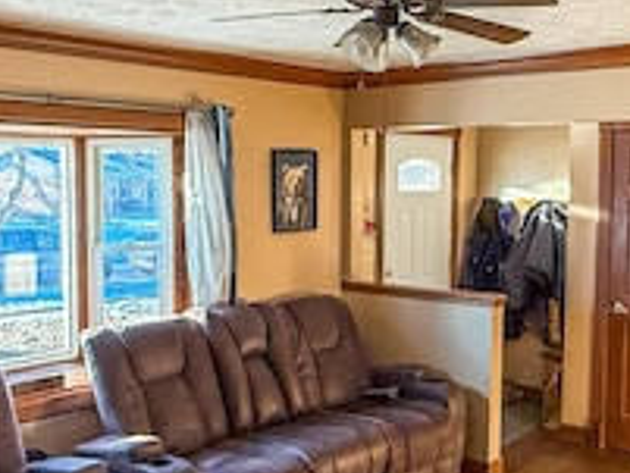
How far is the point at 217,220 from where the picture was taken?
174 inches

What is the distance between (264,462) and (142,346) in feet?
2.57

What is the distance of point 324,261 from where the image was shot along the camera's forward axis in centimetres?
533

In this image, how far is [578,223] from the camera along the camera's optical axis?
5341mm

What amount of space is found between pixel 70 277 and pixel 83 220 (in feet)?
0.95

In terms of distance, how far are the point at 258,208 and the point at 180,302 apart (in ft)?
2.37

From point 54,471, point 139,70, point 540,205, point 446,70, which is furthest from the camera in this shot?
point 540,205

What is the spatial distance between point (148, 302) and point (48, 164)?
3.02 ft

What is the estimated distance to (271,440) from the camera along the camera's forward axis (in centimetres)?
394

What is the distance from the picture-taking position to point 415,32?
2.54 metres

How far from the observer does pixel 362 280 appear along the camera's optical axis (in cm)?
546

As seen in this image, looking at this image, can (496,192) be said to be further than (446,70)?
Yes

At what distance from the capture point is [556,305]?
5.99 meters

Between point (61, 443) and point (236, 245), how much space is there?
141cm

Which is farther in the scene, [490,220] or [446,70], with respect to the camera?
[490,220]

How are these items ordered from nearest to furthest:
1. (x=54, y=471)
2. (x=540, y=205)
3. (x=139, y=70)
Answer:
(x=54, y=471) < (x=139, y=70) < (x=540, y=205)

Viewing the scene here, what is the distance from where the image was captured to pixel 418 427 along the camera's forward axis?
426 centimetres

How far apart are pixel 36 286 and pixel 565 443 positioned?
3.34 m

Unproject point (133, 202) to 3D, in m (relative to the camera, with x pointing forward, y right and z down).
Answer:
(4.44, -0.96, -0.18)

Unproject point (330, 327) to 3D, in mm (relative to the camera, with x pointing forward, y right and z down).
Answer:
(4753, 74, 505)

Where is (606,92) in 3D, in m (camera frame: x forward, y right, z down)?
(4.42, 1.47, -0.73)

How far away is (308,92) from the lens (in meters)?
5.17
